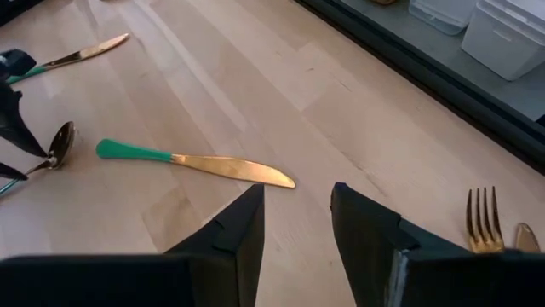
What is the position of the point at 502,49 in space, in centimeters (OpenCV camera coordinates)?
(90.0, -40.8, 107.1)

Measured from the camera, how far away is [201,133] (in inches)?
11.63

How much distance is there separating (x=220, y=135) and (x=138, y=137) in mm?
99

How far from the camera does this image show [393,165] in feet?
0.78

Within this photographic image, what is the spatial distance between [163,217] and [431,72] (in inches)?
11.09

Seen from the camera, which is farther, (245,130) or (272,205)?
(245,130)

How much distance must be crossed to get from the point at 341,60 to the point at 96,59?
33.8 cm

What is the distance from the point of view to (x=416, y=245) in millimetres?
61

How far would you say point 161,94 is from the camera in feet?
1.09

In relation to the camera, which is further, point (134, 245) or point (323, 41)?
point (323, 41)

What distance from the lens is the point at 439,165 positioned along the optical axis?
0.750 feet

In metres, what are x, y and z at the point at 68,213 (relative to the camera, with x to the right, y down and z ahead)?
(-0.214, 0.063, 0.289)

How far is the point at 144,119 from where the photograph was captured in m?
0.32

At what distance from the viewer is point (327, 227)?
22.7cm

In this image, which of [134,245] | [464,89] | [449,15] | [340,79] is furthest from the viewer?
[449,15]

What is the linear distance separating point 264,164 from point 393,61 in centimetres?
16.3

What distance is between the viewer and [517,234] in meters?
0.20

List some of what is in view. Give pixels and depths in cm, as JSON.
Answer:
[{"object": "knife", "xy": [200, 164], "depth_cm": 27.7}]
